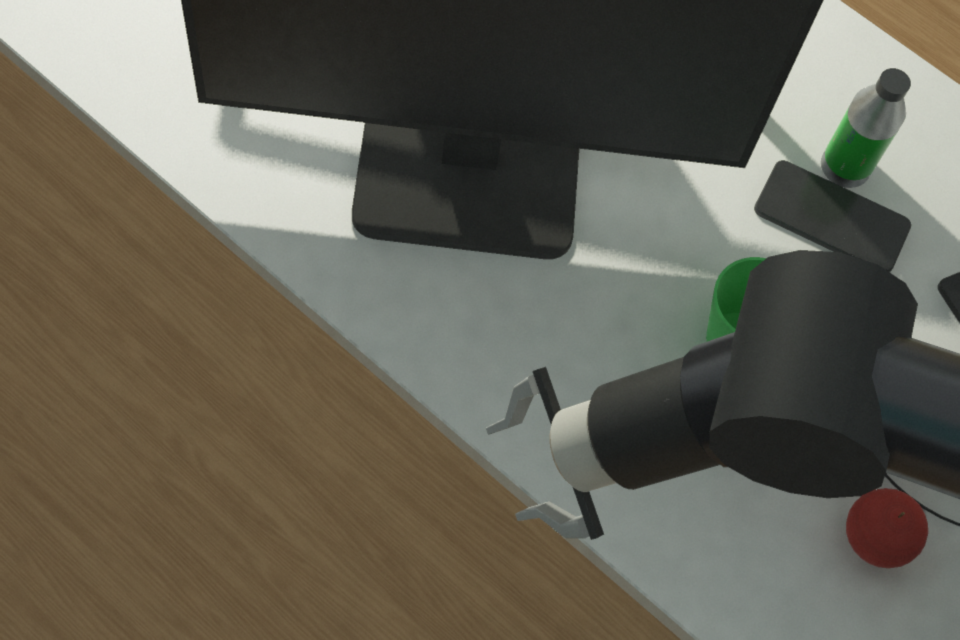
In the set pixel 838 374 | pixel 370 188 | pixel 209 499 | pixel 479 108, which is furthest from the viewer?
pixel 209 499

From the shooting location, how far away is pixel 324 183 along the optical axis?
1.41 meters

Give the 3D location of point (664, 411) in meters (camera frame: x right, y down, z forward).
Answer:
(0.115, 0.057, 0.888)

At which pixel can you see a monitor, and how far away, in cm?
(498,90), 128.6 cm

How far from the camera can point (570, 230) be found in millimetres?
1402

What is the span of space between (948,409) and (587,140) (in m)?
0.61

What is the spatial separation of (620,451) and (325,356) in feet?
4.20

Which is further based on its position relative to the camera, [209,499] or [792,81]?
[209,499]

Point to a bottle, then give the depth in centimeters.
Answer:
(866, 130), 137.4 centimeters

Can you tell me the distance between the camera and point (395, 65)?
126.6cm

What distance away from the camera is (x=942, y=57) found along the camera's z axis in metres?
2.49

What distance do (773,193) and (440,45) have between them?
407mm

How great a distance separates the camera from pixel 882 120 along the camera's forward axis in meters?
1.36

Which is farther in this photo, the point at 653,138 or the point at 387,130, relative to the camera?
the point at 387,130

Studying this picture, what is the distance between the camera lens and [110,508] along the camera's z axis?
6.619 ft

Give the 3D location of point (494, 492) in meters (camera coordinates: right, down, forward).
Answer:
(0.021, 0.252, 2.074)

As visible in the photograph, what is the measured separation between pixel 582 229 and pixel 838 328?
23.89 inches

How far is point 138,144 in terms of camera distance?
141.7cm

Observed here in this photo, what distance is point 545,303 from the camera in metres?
1.38
